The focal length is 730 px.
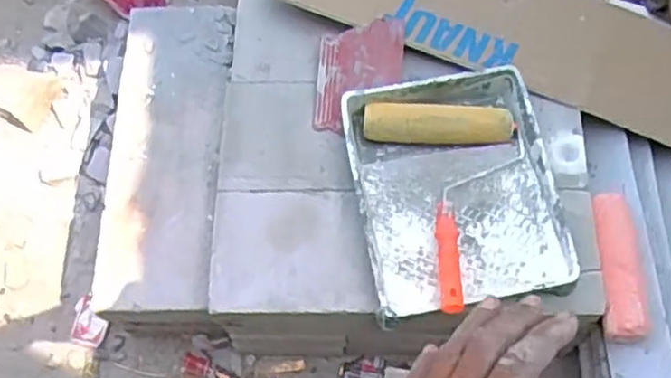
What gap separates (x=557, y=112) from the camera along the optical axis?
1186 mm

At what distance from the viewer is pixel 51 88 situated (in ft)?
5.145

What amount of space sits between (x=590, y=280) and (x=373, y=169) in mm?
377

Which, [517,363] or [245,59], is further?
[245,59]

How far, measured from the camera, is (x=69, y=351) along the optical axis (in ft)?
4.487

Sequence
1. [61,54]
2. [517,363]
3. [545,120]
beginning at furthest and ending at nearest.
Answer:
1. [61,54]
2. [545,120]
3. [517,363]

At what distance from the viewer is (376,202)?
1.096 m

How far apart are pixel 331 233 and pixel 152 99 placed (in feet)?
1.451

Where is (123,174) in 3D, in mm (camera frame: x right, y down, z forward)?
(-367, -26, 1264)

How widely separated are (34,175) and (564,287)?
105.8cm

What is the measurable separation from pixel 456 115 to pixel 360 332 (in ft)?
1.451

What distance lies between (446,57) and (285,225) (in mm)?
392

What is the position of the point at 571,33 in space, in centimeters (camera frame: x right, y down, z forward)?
(41.0, -27.2, 125.8)

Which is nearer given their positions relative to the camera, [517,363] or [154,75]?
[517,363]

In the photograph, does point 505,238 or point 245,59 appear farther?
point 245,59

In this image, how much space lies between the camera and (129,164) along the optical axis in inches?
49.99

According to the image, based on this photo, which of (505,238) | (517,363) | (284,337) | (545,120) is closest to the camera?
(517,363)

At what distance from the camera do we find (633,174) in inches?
46.59

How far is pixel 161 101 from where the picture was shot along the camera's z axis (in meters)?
1.314

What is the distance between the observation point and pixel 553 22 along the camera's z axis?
1.252 metres

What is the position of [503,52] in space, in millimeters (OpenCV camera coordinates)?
(278, -226, 1201)

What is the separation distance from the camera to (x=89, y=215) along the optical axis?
146.5 cm

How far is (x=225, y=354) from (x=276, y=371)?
0.322 feet
